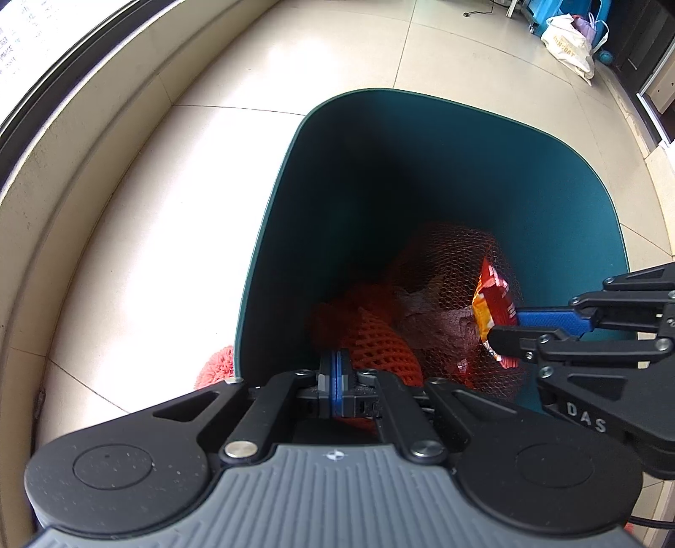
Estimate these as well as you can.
[request] what depth is the teal trash bin at [569, 202] at
Answer in centimeters. Reply in plain English.
[reply] About 19.6 centimeters from the camera.
[request] Estimate how far from the lens the surface at [309, 68] is. Answer in centimeters. Reply in plain English.
[reply] Looks like 57.9 centimeters.
[request] What's the depth of the surface at [197, 129] in this frame (centimeters)? Reply in plain English.
[reply] Somewhere near 50.9 centimeters.
[request] Depth to the surface at [419, 73], please. Answer in centimeters. Reply in plain English.
[reply] 59.3 centimeters from the camera.
[request] is the camera less than 7 centimeters away from the surface at [262, 269]
Write 1 for yes and 0 for no.
[reply] 0
